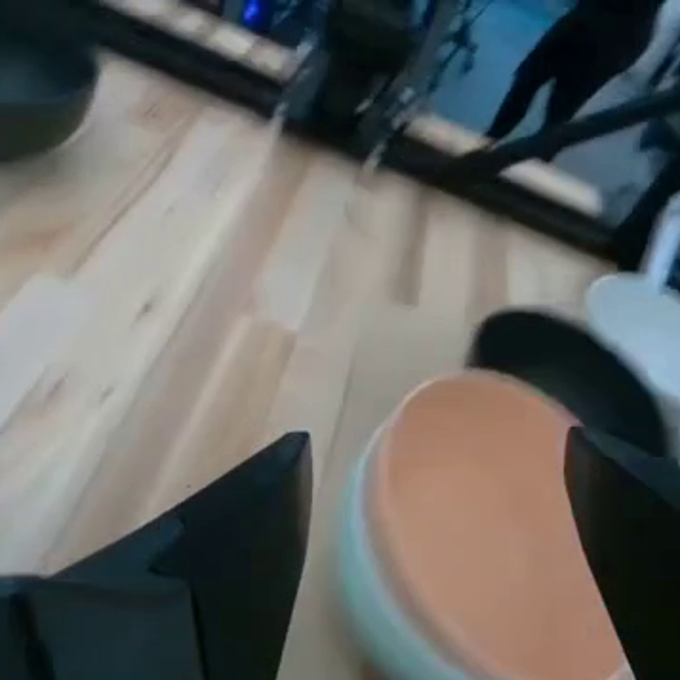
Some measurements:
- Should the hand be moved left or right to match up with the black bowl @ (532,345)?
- right
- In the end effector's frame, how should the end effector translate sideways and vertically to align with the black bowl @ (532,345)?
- right 10.4 cm, down 10.1 cm
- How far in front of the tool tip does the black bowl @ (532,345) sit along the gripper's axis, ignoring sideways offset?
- 34.0 cm
